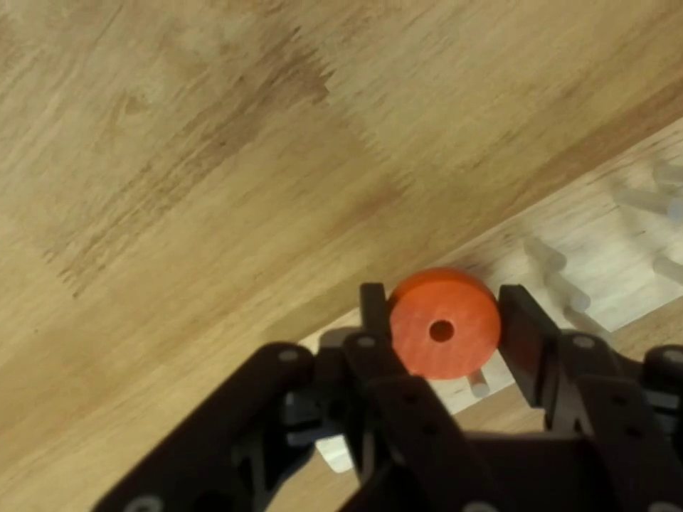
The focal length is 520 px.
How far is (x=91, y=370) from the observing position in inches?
8.58

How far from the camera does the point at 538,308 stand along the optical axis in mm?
146

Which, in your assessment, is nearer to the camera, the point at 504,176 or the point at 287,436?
the point at 287,436

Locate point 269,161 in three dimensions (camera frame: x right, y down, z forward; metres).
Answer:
(-0.027, -0.035, 0.194)

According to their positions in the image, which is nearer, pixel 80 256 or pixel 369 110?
pixel 369 110

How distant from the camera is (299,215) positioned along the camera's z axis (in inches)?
7.76

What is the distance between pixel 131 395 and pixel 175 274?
56mm

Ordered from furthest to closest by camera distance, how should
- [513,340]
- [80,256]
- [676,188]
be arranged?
[80,256], [676,188], [513,340]

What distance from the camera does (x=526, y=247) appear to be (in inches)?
7.17

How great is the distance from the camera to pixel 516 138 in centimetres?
18.4

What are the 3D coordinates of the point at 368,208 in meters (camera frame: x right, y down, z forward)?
(0.010, -0.018, 0.194)

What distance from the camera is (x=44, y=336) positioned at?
0.713 ft

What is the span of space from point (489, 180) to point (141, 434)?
17.5 centimetres

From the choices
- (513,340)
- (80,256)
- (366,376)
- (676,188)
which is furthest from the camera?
(80,256)

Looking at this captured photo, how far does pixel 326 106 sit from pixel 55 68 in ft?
0.336

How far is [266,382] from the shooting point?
10.9cm

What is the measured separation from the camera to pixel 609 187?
0.177 m

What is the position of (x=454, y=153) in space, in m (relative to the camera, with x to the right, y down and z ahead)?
(0.041, -0.037, 0.187)

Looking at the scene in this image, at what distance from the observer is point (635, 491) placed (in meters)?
0.072

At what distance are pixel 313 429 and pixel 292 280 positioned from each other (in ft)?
0.295

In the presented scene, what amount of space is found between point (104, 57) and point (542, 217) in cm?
16.9

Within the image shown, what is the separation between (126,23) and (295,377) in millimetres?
151
